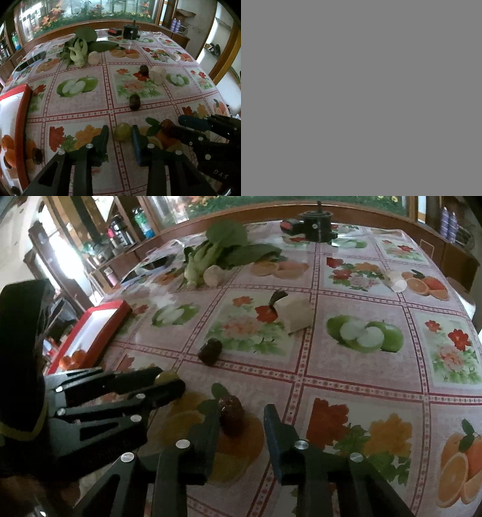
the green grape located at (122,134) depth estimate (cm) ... 10.6
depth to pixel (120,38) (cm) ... 32.8
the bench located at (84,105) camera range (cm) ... 14.3
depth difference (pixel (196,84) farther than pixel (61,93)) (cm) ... 5.5
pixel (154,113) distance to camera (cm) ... 14.7
